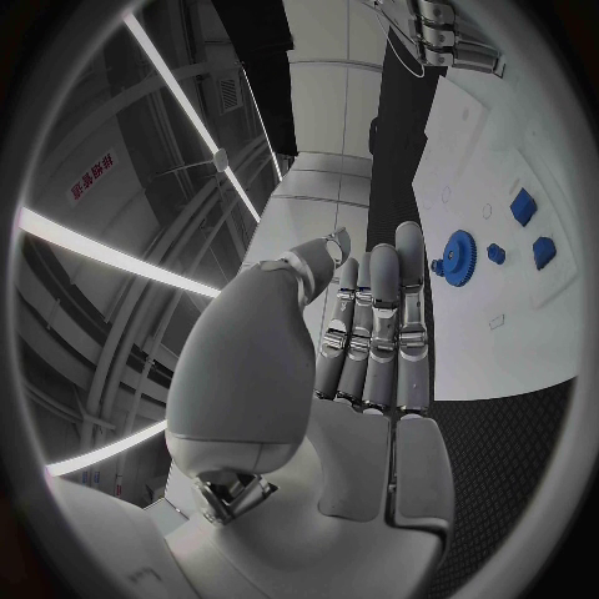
Prompt: i need the depth for pixel [327, 126]
Roughly is fine.
Response: 5 ft.

Prompt: Can you tell me which is farther away, pixel [191, 199] or pixel [448, 389]?
Response: Pixel [191, 199].

Prompt: Please identify which of pixel [166, 350] and pixel [338, 221] is nearest the camera.
Response: Pixel [338, 221].

Prompt: Say the depth of pixel [300, 140]. Roughly is fine.
Response: 5 ft.

Prompt: Determine the distance from pixel [394, 164] to pixel [338, 221]. Roughly is fine.
Response: 4 ft.

Prompt: Please compute the straight-line distance between pixel [191, 199] and pixel [448, 389]. Roughly is fine.
Response: 10 ft.

